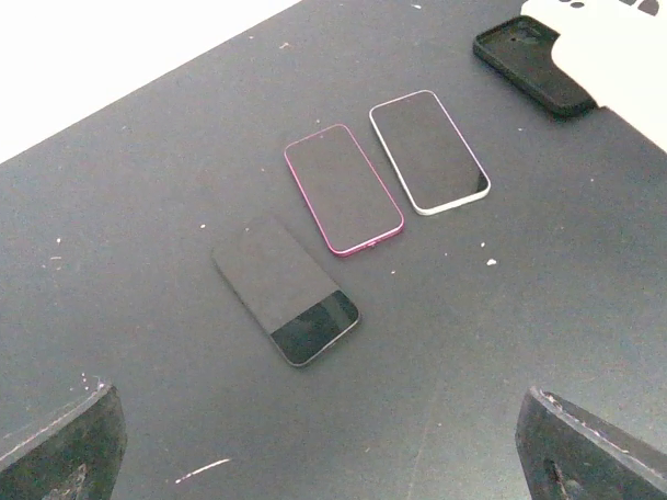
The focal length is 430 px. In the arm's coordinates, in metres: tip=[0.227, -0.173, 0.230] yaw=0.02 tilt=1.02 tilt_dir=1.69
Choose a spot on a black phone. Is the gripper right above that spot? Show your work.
Black phone: at (300, 307)
Where the gripper would land: (375, 496)
Offset right in the picture ≈ -0.053 m
Offset up in the picture ≈ 0.138 m
Picture right, in the arm's axes = (cos(yaw), sin(yaw)) = (cos(0.02), sin(0.02)) = (1.000, 0.020)
Picture up, in the arm's axes = (-sin(yaw), cos(yaw)) = (-0.020, 1.000)
Move = offset right * picture right + offset up * picture up = -0.053 * (1.000, 0.020) + 0.138 * (-0.020, 1.000) = (-0.056, 0.137) m
Target = tip + move = (0.227, -0.173) + (-0.056, 0.137) = (0.171, -0.036) m
Distance to move = sqrt((-0.056)^2 + 0.137^2) = 0.148 m
Lined up (within 0.02 m)? 0.148 >= 0.02, so no
